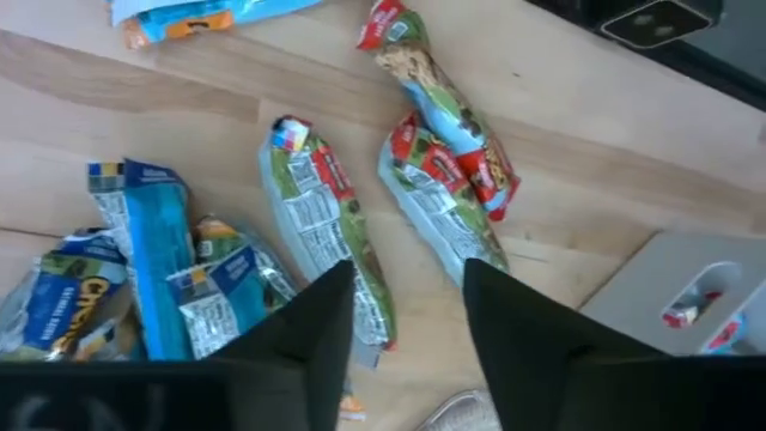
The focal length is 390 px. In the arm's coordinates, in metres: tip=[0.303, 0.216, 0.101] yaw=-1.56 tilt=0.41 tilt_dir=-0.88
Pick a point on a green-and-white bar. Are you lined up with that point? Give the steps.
Green-and-white bar: at (326, 206)
Going straight down, the gripper lands at: (343, 232)
Offset right in the image ≈ -0.008 m
Offset up in the image ≈ 0.013 m
Image right, in the arm's axes = (cos(yaw), sin(yaw)) = (cos(-1.56), sin(-1.56)) = (0.011, -1.000)
Image up, in the arm's axes = (-sin(yaw), cos(yaw)) = (1.000, 0.011)
Move = offset right × image right + offset up × image up = -0.008 × (0.011, -1.000) + 0.013 × (1.000, 0.011) = (0.013, 0.008) m
New position = tip + move = (0.303, 0.216) + (0.013, 0.008) = (0.316, 0.224) m
Distance to move = √(0.013² + 0.008²) = 0.015 m
Lined up (within 0.02 m)? 0.015 < 0.02, so yes
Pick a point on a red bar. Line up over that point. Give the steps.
Red bar: at (453, 181)
Going straight down, the gripper lands at: (343, 232)
Offset right in the image ≈ 0.058 m
Offset up in the image ≈ 0.025 m
Image right, in the arm's axes = (cos(yaw), sin(yaw)) = (cos(-1.56), sin(-1.56)) = (0.011, -1.000)
Image up, in the arm's axes = (-sin(yaw), cos(yaw)) = (1.000, 0.011)
Move = offset right × image right + offset up × image up = 0.058 × (0.011, -1.000) + 0.025 × (1.000, 0.011) = (0.026, -0.058) m
New position = tip + move = (0.303, 0.216) + (0.026, -0.058) = (0.329, 0.158) m
Distance to move = √(0.026² + (-0.058)²) = 0.064 m
Already lined up (within 0.02 m)? 0.064 ≥ 0.02, so no
